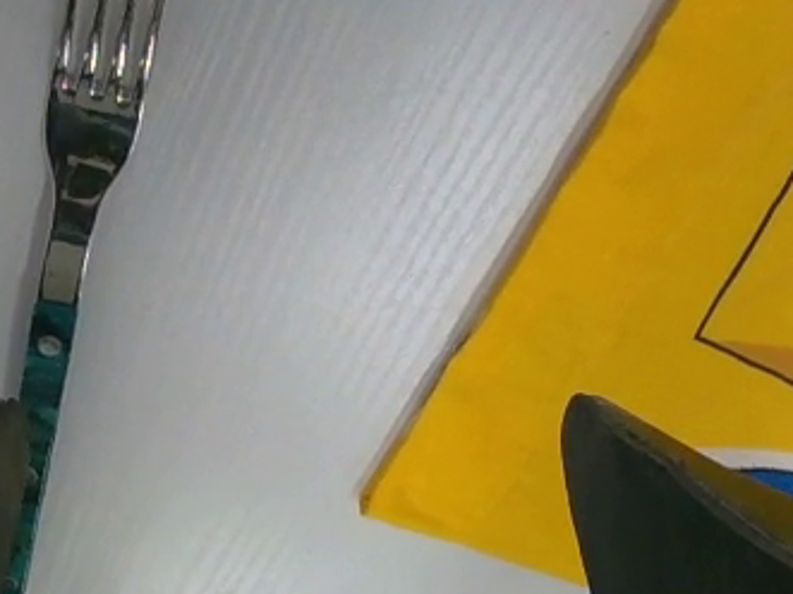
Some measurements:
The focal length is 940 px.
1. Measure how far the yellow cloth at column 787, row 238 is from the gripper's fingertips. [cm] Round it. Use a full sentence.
Measured at the fingertips, my distance to the yellow cloth at column 787, row 238 is 21 cm.
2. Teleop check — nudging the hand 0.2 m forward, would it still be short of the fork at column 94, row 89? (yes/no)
No.
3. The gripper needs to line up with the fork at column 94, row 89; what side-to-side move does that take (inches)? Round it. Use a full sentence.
Compared with the fingertips, the fork at column 94, row 89 sits off to the side by 2 in left.
